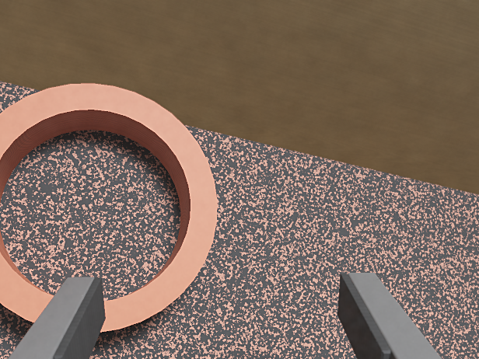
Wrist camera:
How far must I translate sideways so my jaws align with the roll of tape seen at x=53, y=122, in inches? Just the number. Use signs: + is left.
2.7
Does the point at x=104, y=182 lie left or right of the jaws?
left
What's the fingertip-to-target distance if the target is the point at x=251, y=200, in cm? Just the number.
9.3
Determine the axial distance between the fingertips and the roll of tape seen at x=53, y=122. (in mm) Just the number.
70
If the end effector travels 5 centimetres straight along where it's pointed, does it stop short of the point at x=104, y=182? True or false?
true
